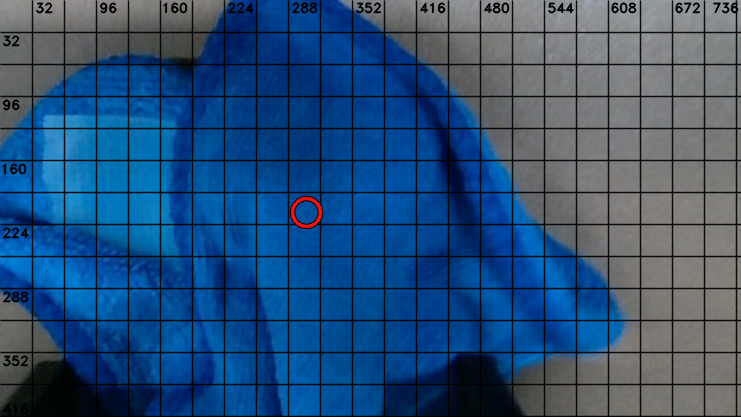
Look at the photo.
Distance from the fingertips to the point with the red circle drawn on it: 7.0 centimeters.
